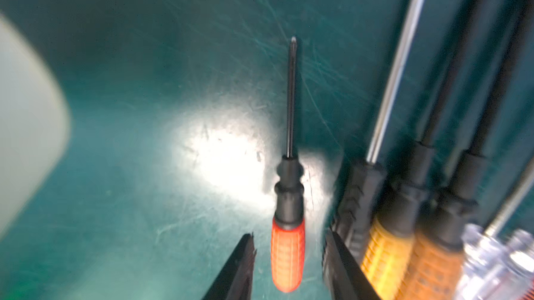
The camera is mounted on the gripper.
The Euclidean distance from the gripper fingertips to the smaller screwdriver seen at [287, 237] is 8 millimetres.
